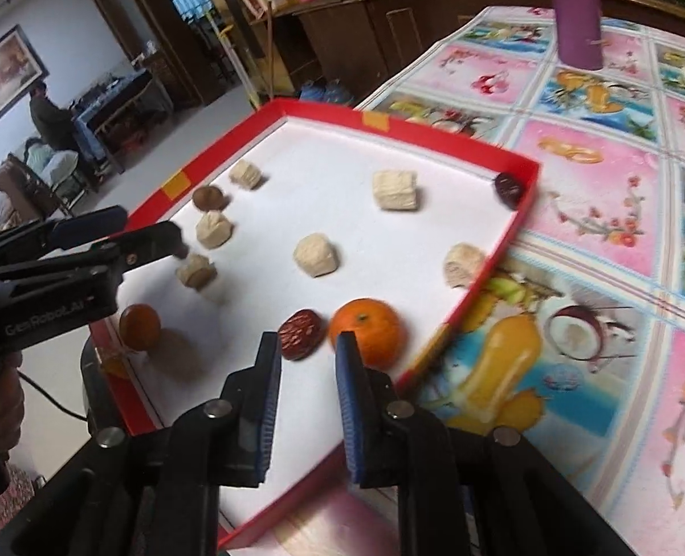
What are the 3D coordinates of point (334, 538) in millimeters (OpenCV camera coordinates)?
(0, 114, 123)

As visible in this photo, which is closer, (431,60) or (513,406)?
(513,406)

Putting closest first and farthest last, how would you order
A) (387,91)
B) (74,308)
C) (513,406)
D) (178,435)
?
1. (178,435)
2. (74,308)
3. (513,406)
4. (387,91)

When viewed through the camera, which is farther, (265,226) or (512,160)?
(265,226)

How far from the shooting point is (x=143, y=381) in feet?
0.638

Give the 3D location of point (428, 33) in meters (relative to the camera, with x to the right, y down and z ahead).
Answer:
(0.394, -1.010, 1.181)

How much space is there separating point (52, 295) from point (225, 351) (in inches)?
4.38

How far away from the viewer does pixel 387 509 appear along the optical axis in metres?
0.126

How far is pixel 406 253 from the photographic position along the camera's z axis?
0.659 feet

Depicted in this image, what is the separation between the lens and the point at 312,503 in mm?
135

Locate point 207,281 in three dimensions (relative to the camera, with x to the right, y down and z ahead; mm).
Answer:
(-92, 3, 228)

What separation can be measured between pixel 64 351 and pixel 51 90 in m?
3.771

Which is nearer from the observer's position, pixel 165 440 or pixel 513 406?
pixel 165 440

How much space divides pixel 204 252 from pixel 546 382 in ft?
0.772

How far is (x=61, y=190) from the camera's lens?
262.3cm

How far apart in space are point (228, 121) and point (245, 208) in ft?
9.184

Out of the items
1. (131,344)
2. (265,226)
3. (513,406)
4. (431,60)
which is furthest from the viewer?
(431,60)

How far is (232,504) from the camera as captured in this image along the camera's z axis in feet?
0.454

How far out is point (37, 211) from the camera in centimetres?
272.9

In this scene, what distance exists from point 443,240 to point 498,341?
0.069 meters

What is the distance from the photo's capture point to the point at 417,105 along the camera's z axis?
1.008 ft

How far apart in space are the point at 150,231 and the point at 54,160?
3.524 meters

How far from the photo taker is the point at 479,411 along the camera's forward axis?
142 mm
